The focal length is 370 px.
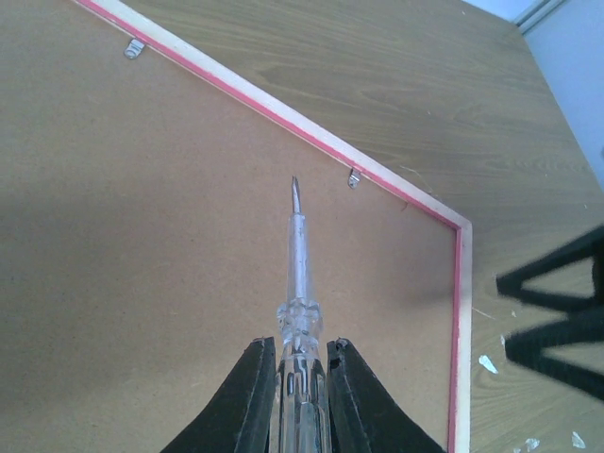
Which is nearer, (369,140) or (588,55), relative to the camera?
(369,140)

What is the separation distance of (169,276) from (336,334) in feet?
0.366

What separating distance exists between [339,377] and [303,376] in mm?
12

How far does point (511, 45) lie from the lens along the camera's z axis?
0.604m

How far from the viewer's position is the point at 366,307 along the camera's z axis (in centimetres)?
26.3

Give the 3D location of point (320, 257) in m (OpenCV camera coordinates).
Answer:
(0.014, 0.019, 0.258)

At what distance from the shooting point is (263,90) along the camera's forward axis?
0.292 meters

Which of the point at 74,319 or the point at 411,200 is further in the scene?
the point at 411,200

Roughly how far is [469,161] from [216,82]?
0.946 feet

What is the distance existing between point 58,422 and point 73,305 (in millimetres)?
52

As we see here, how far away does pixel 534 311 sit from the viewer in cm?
36.5

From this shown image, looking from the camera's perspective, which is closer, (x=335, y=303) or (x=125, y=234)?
(x=125, y=234)

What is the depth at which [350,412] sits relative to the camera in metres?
0.060

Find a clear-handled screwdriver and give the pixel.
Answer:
(298,274)

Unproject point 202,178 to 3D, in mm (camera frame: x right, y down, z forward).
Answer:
(-63, -33, 238)

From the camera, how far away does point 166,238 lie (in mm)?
215

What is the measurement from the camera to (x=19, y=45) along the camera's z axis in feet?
0.698

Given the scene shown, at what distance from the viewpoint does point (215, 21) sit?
29.6cm
